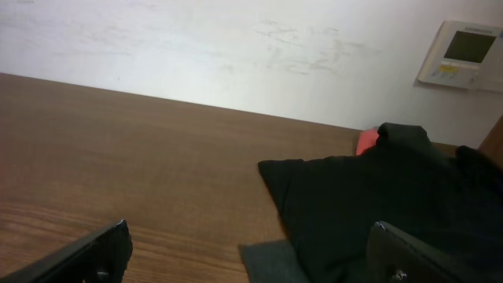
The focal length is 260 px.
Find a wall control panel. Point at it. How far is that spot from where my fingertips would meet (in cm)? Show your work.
Where the fingertips would meet: at (248, 234), depth ≈ 9.5 cm
Wall control panel: at (464, 53), depth ≈ 54.4 cm
Ahead = object depth - fingertip depth = 54.4 - 9.5 = 44.9 cm
Right of the fingertips ≈ 46.3 cm
Down from the fingertips ≈ -22.2 cm
Distance = √(ahead² + right² + down²) = √(44.9² + 46.3² + (-22.2)²) = 68.2 cm
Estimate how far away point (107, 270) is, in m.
0.081
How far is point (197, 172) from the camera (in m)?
0.400
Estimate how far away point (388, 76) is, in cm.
58.1
